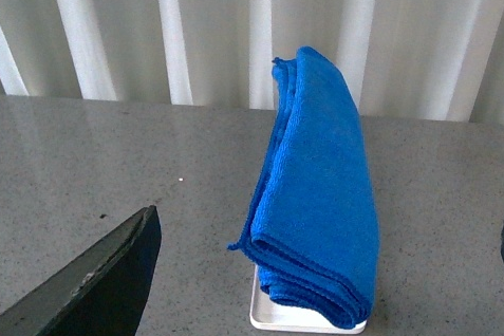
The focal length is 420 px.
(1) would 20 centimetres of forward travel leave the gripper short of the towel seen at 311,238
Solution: Nope
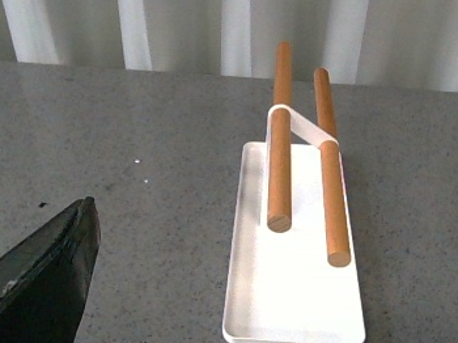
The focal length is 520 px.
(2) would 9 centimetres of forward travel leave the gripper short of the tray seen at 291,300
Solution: Yep
